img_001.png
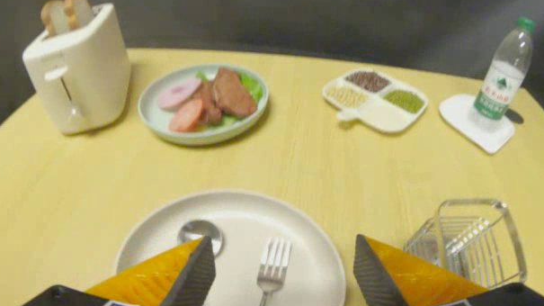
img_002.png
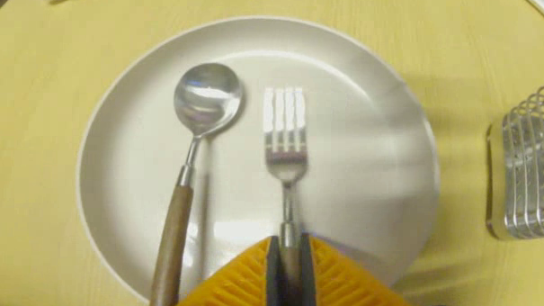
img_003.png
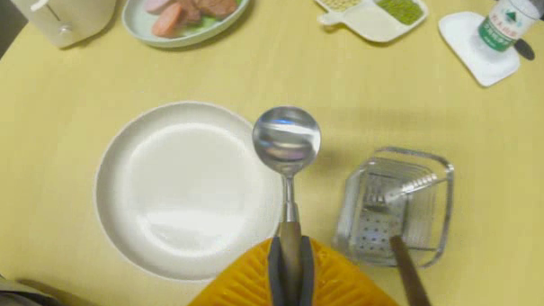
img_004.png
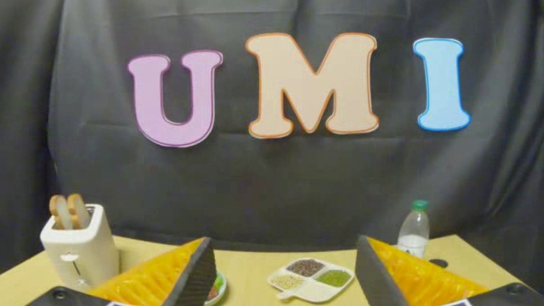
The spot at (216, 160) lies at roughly 0.86 m from the camera.
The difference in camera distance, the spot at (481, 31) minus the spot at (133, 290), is 0.63 m.
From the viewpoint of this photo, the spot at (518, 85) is 0.71 m away.
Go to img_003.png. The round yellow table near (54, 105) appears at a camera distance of 0.38 m.
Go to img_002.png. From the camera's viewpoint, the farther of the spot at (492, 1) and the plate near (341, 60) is the spot at (492, 1).
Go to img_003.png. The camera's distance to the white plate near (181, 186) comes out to 0.32 m.
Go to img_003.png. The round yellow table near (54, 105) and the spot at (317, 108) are 0.41 m apart.
